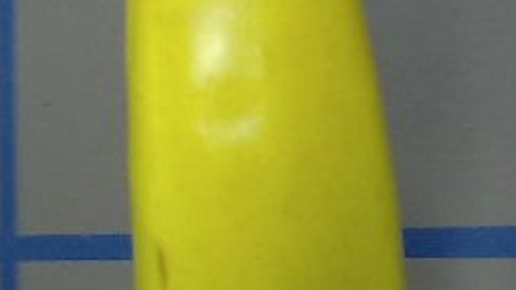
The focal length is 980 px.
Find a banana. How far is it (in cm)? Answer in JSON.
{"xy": [269, 246], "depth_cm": 13.6}
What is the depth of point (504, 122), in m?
0.324
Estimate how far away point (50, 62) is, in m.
0.401
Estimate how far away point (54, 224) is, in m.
0.388
